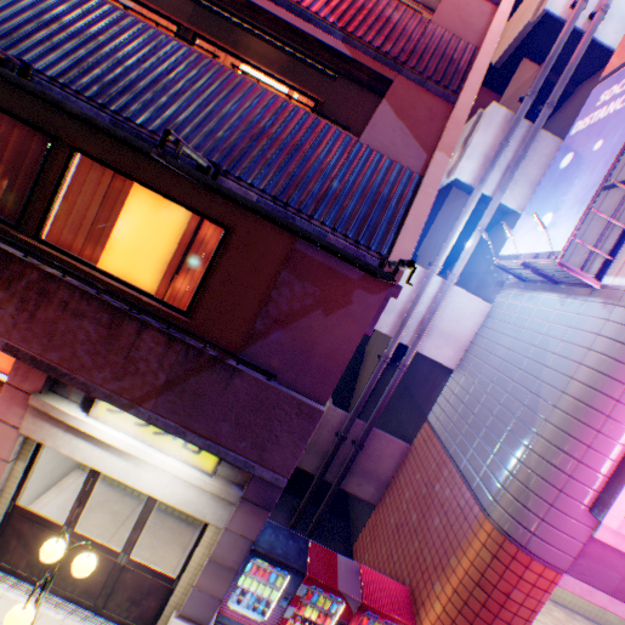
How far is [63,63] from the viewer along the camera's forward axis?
4988 millimetres

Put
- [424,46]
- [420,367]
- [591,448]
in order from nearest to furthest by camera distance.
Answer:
[591,448]
[424,46]
[420,367]

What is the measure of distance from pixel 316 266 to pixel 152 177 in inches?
123

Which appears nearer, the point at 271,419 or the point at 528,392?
the point at 271,419

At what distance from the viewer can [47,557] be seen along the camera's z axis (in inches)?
207

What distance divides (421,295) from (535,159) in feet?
15.4

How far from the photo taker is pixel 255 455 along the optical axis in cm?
513

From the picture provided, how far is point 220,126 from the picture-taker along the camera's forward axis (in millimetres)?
5146

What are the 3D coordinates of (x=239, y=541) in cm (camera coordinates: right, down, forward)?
(-115, 369, 629)

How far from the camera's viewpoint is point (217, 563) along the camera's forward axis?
250 inches

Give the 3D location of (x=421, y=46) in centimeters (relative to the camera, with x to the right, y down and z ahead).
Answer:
(197, -475, 686)

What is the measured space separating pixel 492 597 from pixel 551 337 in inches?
182

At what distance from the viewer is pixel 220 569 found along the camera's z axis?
20.9ft

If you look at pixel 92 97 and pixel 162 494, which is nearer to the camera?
pixel 92 97

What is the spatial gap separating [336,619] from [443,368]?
691 cm

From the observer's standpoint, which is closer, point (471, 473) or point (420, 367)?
point (471, 473)

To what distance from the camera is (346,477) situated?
37.1ft

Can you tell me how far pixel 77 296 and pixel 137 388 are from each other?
1372mm

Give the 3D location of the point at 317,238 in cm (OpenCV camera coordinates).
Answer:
(5, -69, 365)

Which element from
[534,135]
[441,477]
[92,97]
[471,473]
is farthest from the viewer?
[534,135]

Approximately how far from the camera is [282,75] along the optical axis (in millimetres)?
7512

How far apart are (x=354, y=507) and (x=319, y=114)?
11.9 metres

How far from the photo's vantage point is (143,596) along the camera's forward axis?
264 inches
